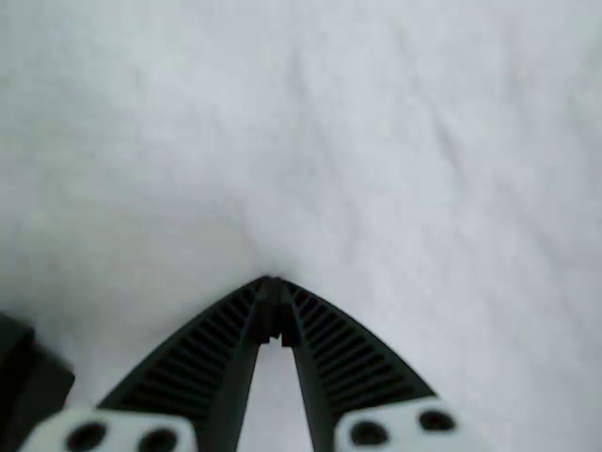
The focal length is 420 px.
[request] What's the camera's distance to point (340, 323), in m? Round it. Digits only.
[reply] 0.10
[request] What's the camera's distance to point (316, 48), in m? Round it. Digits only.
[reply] 0.11
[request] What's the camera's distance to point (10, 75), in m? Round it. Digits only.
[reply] 0.11
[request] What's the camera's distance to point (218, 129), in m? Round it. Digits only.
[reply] 0.11
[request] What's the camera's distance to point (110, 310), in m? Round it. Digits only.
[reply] 0.13
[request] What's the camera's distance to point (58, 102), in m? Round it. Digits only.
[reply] 0.11
